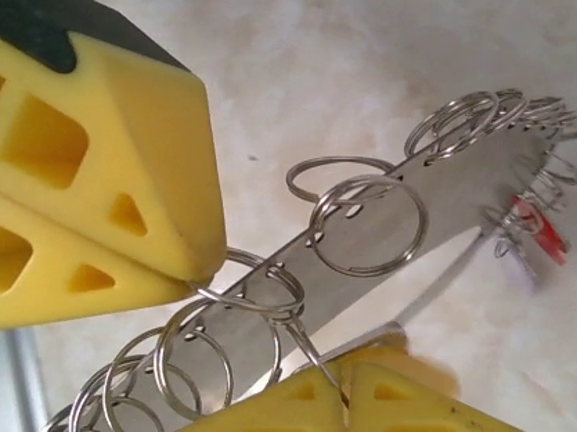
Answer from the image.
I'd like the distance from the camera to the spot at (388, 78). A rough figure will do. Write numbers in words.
Thirty centimetres.
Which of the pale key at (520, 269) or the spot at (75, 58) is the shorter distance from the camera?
The spot at (75, 58).
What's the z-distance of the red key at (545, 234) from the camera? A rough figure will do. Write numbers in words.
Twenty-four centimetres.
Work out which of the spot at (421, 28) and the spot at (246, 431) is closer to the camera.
The spot at (246, 431).
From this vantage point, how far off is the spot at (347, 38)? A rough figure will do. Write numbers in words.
Thirty-two centimetres.
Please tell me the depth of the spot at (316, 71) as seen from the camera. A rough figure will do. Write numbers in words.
Thirty-two centimetres.
